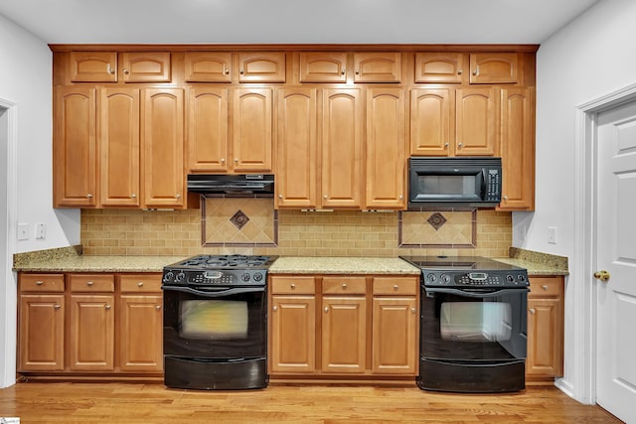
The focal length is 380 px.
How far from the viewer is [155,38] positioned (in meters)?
3.03

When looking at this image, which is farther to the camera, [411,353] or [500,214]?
[500,214]

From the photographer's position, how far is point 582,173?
104 inches

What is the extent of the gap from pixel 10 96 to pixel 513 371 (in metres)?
4.21

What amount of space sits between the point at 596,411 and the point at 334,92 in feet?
9.73

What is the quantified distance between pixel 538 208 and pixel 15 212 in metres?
4.08

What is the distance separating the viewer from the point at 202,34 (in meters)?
2.96

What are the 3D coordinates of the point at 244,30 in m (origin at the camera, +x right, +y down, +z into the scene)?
(-0.56, -1.39, 2.90)

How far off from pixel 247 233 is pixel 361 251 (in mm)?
1065

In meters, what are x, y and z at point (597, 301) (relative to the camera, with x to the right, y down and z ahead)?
(1.94, 0.62, 2.63)

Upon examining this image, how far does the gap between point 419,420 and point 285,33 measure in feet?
9.58

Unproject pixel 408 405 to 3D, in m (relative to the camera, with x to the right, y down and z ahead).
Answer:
(0.63, 1.34, 2.63)

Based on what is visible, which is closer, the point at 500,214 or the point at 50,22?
the point at 50,22

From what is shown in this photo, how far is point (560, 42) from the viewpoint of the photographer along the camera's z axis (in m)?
2.87

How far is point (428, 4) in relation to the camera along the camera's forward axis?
2.54m

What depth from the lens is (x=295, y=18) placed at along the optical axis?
8.93 ft

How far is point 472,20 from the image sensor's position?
8.98ft

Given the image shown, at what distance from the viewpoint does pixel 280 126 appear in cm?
315

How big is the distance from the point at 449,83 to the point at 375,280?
174 cm

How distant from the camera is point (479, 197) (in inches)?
121
